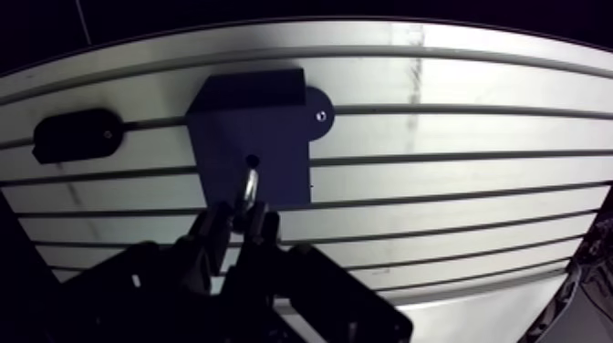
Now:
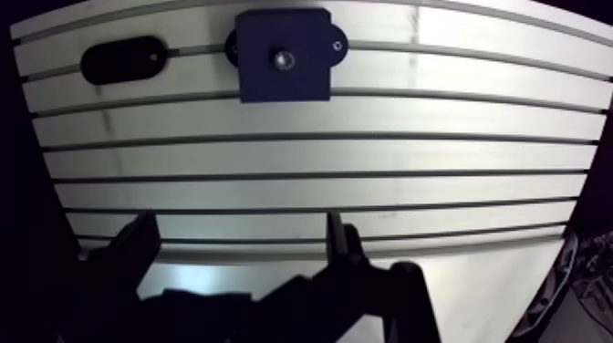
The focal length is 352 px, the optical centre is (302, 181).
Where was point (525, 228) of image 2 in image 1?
[527, 267]
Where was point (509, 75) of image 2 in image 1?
[524, 128]
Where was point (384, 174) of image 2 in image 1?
[377, 236]
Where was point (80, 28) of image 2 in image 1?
[27, 99]
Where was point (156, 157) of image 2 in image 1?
[131, 227]
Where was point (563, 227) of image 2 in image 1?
[567, 261]
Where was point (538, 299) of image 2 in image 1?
[537, 324]
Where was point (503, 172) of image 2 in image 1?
[508, 223]
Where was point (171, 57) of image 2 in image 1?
[128, 130]
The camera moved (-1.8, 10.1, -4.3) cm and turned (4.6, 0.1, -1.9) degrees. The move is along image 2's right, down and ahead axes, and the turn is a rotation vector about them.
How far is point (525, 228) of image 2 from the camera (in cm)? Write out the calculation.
Match in image 1: (527, 267)
Lens distortion: too large to triangulate
Depth ≈ 46.6 cm
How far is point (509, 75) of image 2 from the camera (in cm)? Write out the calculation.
Match in image 1: (524, 128)
Lens distortion: too large to triangulate
Depth ≈ 33.8 cm
